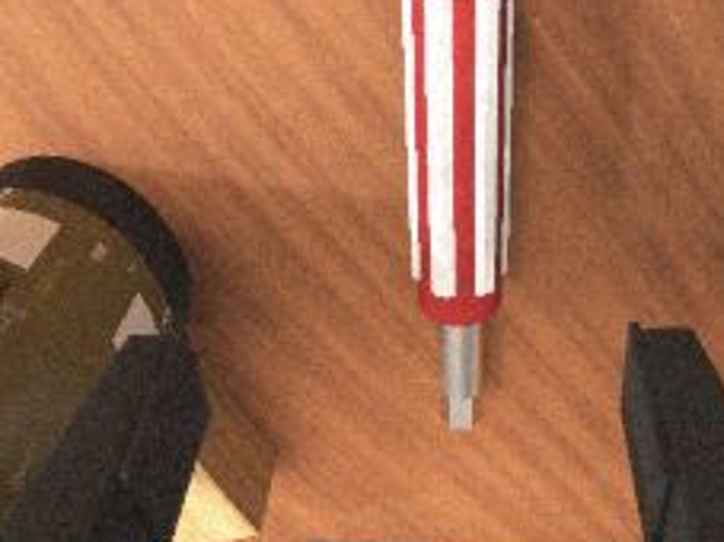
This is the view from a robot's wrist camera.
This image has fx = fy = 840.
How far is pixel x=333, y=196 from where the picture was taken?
17.1 centimetres
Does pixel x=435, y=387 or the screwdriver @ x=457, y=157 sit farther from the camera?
Pixel x=435, y=387
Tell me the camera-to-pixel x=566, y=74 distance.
15.1 centimetres
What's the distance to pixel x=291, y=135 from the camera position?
16.5 centimetres
